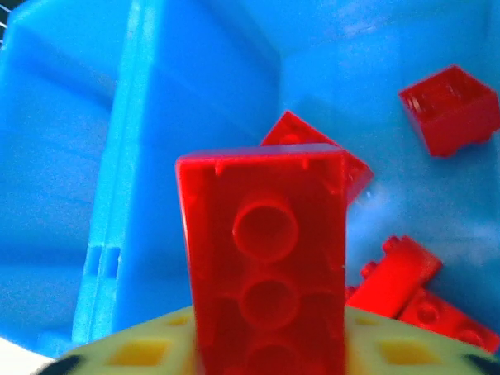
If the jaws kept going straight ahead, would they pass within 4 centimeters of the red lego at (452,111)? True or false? False
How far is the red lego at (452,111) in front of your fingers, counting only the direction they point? About 8.3 centimeters, forward only.
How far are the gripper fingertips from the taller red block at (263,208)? approx 4.4 centimeters
